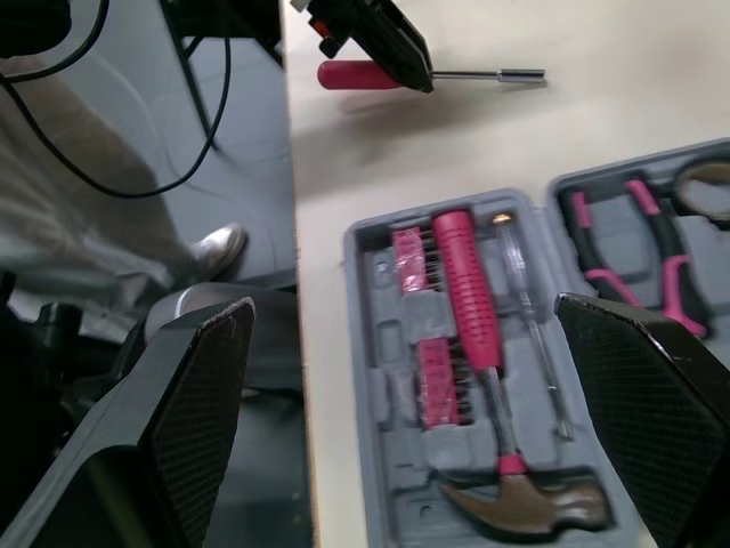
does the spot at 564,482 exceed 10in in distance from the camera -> No
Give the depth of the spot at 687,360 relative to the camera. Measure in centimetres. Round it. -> Approx. 7cm
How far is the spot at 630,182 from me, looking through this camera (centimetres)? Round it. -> Approx. 27cm
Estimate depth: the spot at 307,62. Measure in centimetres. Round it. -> Approx. 41cm
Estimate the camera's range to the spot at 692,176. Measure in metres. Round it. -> Approx. 0.26m
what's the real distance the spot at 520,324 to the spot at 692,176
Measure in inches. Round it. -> Approx. 5in
